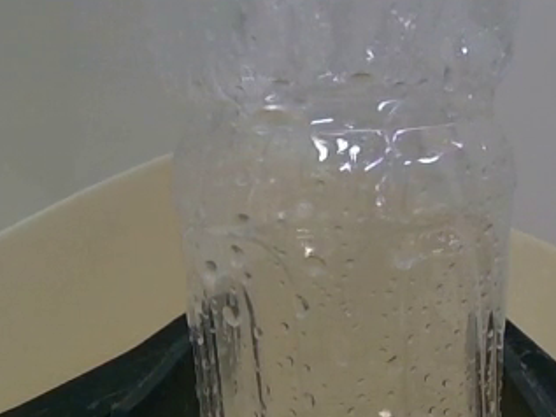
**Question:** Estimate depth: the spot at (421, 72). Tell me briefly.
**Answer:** Roughly 12.8 cm from the viewpoint.

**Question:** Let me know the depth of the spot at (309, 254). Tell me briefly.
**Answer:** About 11.8 cm from the camera.

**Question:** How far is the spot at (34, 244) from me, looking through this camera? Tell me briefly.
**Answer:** 24.2 cm.

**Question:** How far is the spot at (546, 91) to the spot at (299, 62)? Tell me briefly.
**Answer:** 35.3 cm

